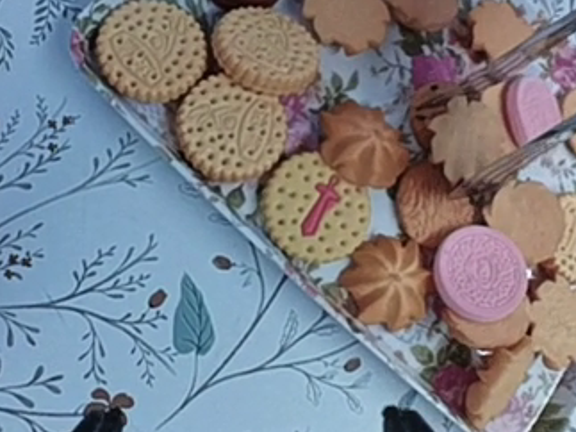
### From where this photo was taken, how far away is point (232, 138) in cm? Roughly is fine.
The camera is 25 cm from point (232, 138).

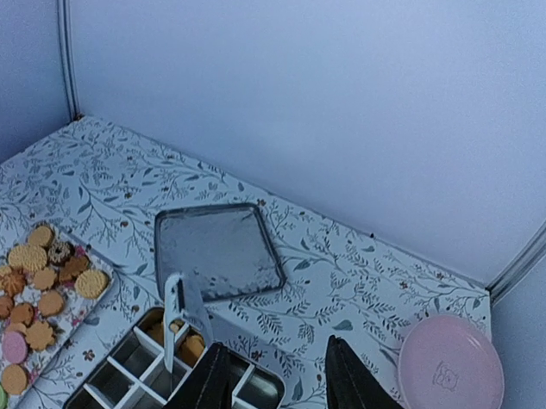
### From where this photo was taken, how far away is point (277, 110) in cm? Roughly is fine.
The camera is 49 cm from point (277, 110).

